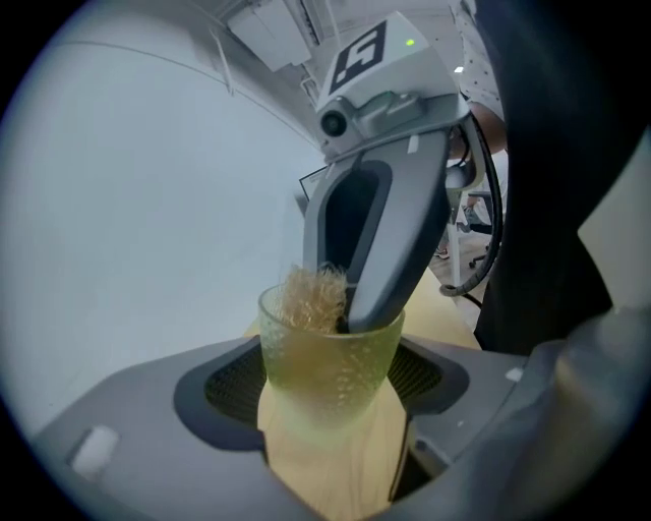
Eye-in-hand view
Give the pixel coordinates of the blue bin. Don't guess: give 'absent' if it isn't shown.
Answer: absent
Compared with the surface at (187,294), is the surface at (263,151) farther from the camera?
Answer: Yes
Where along the depth axis is the surface at (211,174), counting from the camera, in cm? Roughly is fine. Don't use digits.
Answer: Fifty-two centimetres
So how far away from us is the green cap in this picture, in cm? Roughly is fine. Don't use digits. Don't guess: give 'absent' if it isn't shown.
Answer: absent
How far off is the translucent yellow-green cup from whoever took this picture, in cm? Roughly is fine. Don't use digits. Don't guess: give 'absent' if it isn't shown.
Answer: Four centimetres
